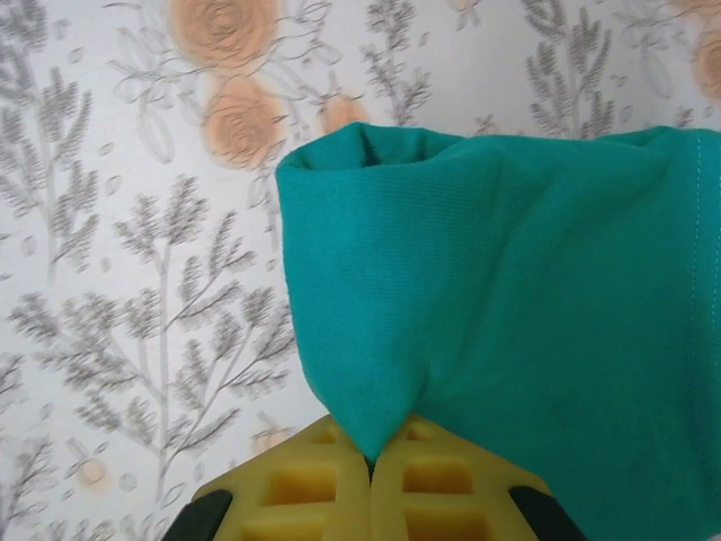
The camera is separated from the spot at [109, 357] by 161 mm.
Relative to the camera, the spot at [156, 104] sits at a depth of 160 mm.
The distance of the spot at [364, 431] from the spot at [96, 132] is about 148 mm.
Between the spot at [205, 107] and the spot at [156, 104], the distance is 18 mm.
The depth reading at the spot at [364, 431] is 80 mm.
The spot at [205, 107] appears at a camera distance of 161 mm.
